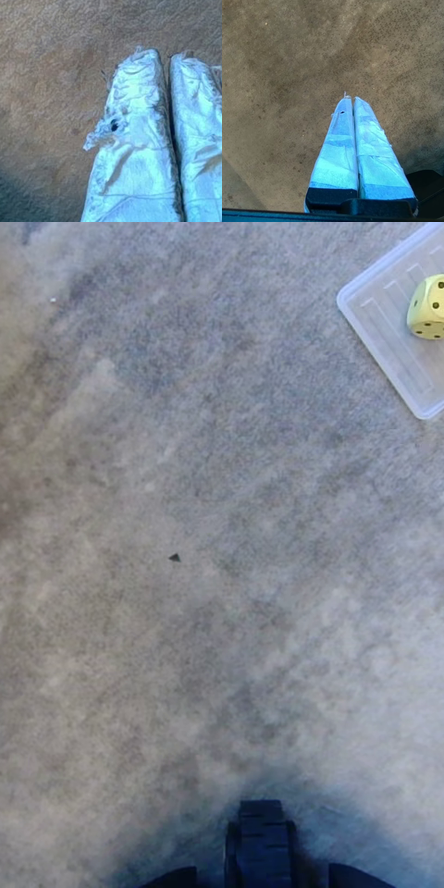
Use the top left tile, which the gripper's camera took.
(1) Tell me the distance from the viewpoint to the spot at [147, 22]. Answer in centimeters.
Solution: Roughly 45.1cm from the viewpoint.
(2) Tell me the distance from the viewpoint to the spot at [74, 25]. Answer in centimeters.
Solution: Roughly 45.6cm from the viewpoint.
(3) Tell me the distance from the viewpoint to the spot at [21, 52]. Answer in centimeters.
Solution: Roughly 46.9cm from the viewpoint.
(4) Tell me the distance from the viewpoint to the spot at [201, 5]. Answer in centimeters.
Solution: Roughly 44.2cm from the viewpoint.
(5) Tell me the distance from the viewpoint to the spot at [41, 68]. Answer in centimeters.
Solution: Roughly 47.3cm from the viewpoint.
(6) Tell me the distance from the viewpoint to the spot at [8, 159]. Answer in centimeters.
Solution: Roughly 50.8cm from the viewpoint.
